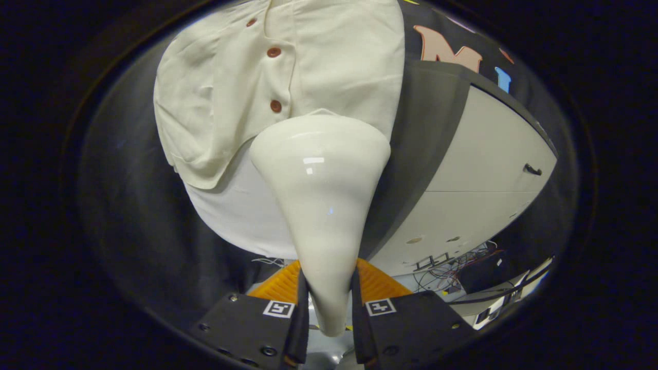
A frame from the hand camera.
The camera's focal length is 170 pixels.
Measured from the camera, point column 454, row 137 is 10.9 cm away.
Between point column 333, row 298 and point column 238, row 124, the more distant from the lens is point column 238, row 124.
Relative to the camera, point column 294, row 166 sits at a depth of 10.2 cm.
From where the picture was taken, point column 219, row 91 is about 10.2 cm away.
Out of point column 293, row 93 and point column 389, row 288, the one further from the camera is point column 293, row 93.
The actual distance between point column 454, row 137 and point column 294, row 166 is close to 13.6 cm.
